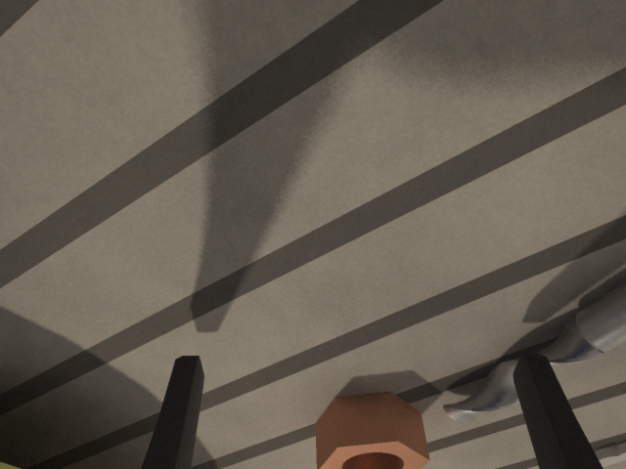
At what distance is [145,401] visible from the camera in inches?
5.42

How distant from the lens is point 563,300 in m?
0.113

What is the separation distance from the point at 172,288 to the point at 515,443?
0.383 feet

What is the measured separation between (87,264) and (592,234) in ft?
0.320

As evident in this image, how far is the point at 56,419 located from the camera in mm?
143

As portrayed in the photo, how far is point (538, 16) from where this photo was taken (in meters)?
0.071

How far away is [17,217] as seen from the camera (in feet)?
0.307

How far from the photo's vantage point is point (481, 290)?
0.110m

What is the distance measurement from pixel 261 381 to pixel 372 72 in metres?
0.086

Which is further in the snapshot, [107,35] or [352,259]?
[352,259]

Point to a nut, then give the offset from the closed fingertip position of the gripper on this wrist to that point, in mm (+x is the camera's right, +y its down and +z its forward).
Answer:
(371,433), offset (4, 21, 16)

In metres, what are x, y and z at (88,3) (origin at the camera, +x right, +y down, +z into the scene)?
(-0.030, -0.030, 0.069)

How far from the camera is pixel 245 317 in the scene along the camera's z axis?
0.115 m

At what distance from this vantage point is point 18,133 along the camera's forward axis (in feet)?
0.269

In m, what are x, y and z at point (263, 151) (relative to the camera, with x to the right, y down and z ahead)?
(-0.008, -0.013, 0.085)

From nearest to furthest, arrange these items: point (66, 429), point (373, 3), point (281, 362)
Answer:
point (373, 3) → point (281, 362) → point (66, 429)

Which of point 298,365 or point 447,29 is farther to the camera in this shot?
point 298,365

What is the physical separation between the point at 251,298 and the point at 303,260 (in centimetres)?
1.6
